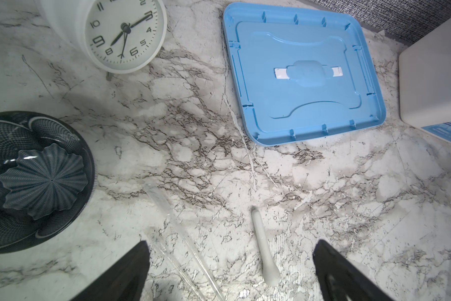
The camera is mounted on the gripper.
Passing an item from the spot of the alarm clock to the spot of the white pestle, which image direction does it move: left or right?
right

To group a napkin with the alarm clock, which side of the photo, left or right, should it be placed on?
left

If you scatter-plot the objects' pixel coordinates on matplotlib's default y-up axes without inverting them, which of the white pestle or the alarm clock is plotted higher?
the white pestle

